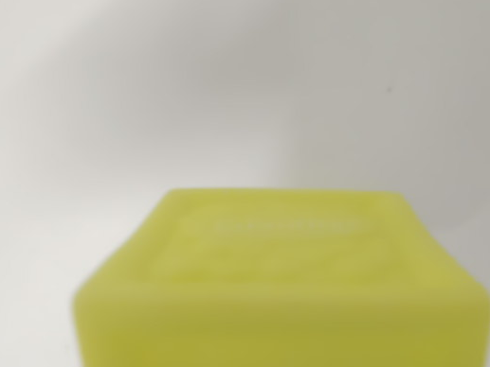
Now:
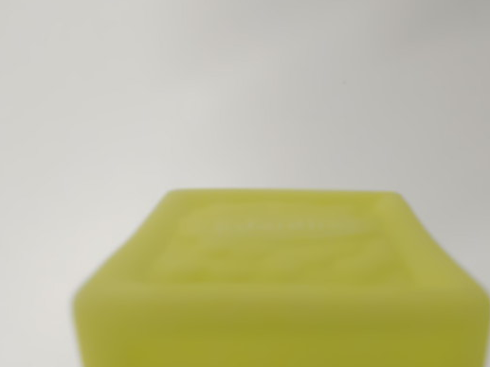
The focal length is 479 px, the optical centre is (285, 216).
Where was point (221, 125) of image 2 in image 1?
[160, 171]
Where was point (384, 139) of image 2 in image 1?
[464, 196]
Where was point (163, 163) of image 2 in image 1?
[56, 239]
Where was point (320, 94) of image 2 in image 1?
[347, 113]
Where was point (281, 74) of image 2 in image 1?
[271, 76]
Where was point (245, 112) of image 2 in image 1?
[204, 147]
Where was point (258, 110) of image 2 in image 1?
[229, 143]
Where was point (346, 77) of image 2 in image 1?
[397, 81]
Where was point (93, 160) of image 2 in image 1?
out of view
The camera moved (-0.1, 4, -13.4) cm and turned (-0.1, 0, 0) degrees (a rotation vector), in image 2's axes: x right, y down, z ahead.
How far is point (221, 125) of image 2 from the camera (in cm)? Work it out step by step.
Match in image 1: (160, 171)
Lens distortion: small
Without the rotation = (160, 171) rotated by (0.1, 0, 0) degrees = (160, 170)
Parallax in x = 160 - 221 = -61 px
Pixels from centre = 160 - 285 = -125 px
Depth = (focal length · move right - pixels from centre · move ahead) / parallax = (479 · (-0.1) - (-125) · (-13.4)) / (-61) = (-47.9 - 1675) / (-61) = -1722.9 / (-61) = 28.2 cm
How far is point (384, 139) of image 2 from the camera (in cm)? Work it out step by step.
Match in image 1: (464, 196)
Lens distortion: small
Without the rotation = (464, 196) rotated by (0.1, 0, 0) degrees = (464, 195)
Parallax in x = 464 - 384 = 80 px
Pixels from centre = 464 - 285 = 179 px
Depth = (focal length · move right - pixels from centre · move ahead) / parallax = (479 · (-0.1) - 179 · (-13.4)) / 80 = (-47.9 - (-2398.6)) / 80 = 2350.7 / 80 = 29.4 cm
